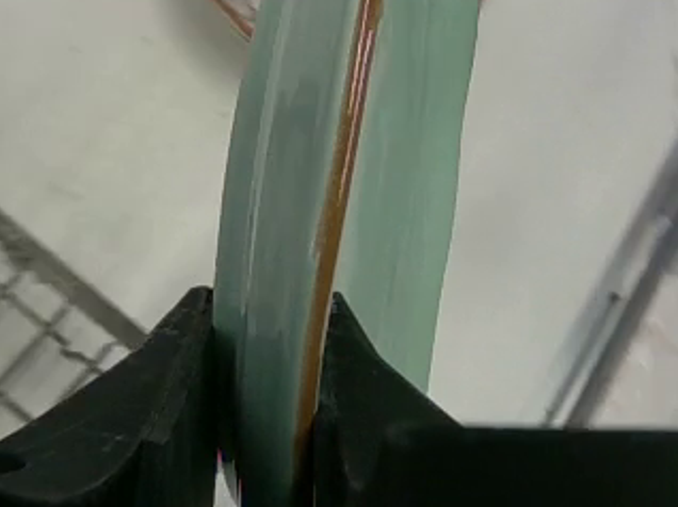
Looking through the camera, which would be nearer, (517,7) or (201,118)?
(201,118)

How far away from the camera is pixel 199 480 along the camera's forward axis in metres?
0.10

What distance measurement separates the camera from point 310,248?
0.10 meters

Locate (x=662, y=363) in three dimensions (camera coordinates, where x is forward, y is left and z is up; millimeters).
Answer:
(575, -217, -73)

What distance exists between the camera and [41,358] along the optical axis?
0.44 m

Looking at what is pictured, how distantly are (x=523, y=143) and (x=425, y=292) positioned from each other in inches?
14.56

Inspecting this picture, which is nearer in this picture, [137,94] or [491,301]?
[137,94]

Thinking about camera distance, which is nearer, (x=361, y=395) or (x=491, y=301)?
(x=361, y=395)

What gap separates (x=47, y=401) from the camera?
1.424 feet

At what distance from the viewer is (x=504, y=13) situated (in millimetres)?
574

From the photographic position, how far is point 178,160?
18.86 inches

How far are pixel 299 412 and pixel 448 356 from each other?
43.3 cm

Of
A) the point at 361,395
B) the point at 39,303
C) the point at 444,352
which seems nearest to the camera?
the point at 361,395

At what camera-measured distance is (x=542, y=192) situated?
1.856 ft

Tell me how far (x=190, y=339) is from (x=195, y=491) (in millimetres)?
23

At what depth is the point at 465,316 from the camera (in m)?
0.53

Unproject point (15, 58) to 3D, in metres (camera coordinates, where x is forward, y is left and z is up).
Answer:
(0.454, 0.182, 0.110)

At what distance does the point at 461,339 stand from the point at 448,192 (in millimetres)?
316

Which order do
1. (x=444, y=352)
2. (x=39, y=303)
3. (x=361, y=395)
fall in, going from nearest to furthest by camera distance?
(x=361, y=395)
(x=39, y=303)
(x=444, y=352)

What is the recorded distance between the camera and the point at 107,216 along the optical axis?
461mm

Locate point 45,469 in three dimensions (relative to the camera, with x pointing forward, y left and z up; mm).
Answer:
(71, 25, -18)

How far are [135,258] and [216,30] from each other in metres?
0.15

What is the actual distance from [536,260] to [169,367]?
0.48 meters
